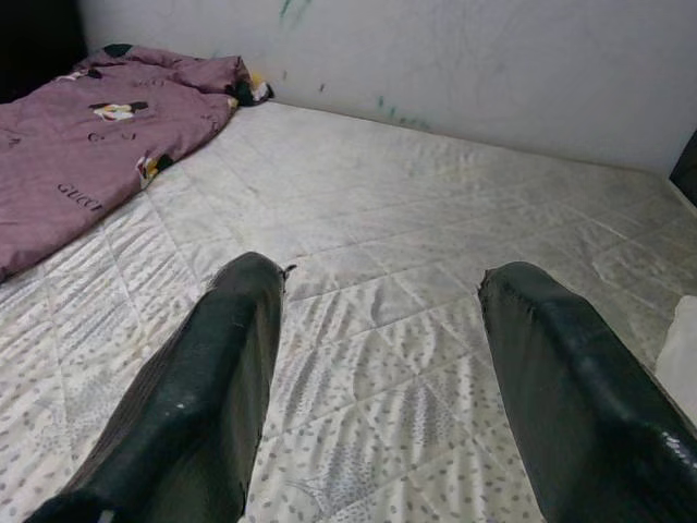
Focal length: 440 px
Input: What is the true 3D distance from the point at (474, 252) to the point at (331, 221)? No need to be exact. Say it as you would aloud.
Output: Twenty-seven centimetres
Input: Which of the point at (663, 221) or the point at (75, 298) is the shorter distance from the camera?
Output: The point at (75, 298)
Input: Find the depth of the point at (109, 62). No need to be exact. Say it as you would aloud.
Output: One hundred thirty centimetres
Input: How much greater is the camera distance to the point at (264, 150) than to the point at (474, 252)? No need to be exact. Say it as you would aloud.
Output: Twenty-four centimetres
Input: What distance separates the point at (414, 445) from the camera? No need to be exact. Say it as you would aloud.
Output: Forty-nine centimetres
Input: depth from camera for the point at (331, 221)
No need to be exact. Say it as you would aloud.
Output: Eighty-four centimetres
